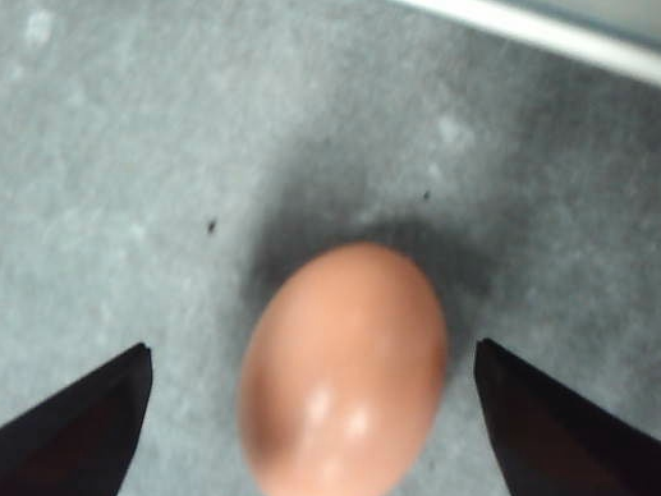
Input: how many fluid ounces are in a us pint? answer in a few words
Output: 16 fluid ounces
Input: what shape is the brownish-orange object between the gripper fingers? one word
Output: oval
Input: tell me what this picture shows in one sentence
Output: a brown egg sits on a mottled grey surface between two dark gripper fingers, with a pale strip along the top right corner.
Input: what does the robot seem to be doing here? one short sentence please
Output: it seems to be lining up its gripper to pick up an egg.
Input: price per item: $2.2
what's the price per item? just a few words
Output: $2.2 per item
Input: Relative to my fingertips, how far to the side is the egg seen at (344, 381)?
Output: About 0.005 m to the right, I think.
